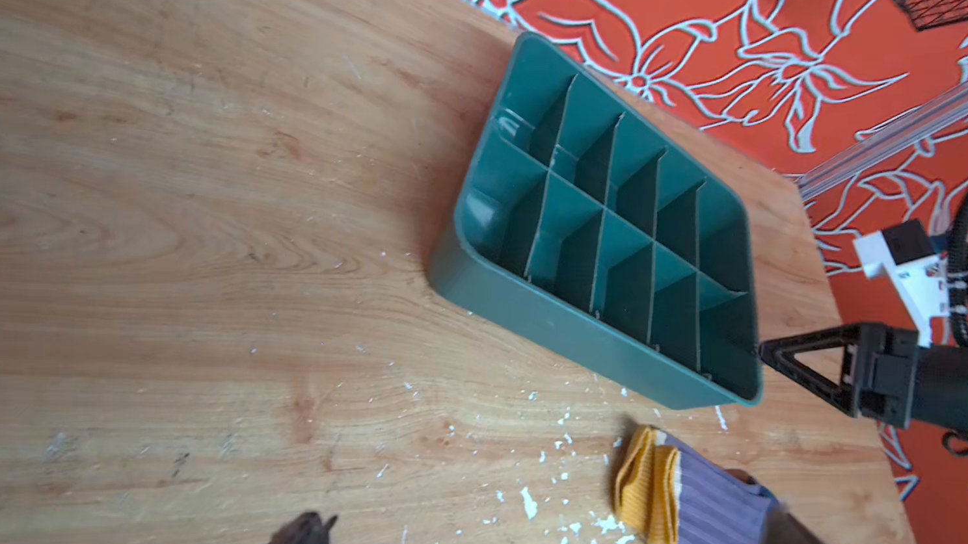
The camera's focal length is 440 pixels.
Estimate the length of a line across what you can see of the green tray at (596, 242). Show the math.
True size ≈ 29.7 cm
Edges: (473, 157), (754, 295)
Size in the image = √((754 - 473)² + (295 - 157)²) = 313 px
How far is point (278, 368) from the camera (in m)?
0.267
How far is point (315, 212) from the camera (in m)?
0.313
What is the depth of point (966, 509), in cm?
62.5
